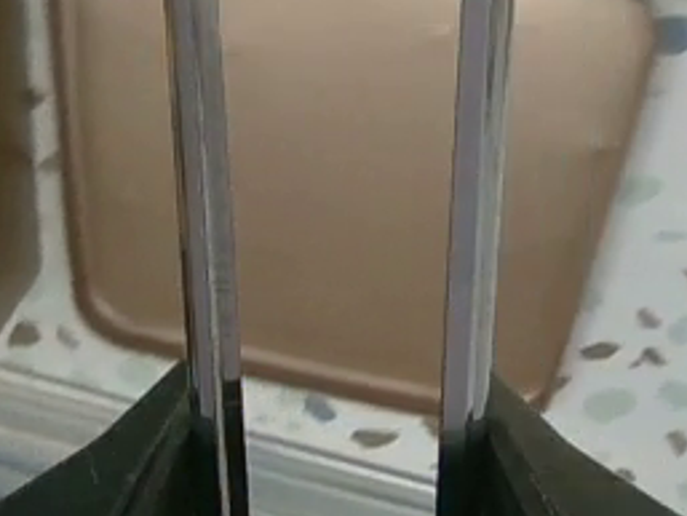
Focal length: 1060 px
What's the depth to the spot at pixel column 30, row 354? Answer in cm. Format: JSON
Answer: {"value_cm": 44.6}
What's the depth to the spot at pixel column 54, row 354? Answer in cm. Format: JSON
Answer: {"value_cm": 44.3}
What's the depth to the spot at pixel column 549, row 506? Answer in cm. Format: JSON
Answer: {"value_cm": 9.1}
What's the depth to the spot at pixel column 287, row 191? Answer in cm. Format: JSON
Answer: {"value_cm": 36.4}
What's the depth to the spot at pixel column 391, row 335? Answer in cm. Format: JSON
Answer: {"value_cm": 39.5}
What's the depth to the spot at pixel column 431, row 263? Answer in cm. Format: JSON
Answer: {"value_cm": 37.0}
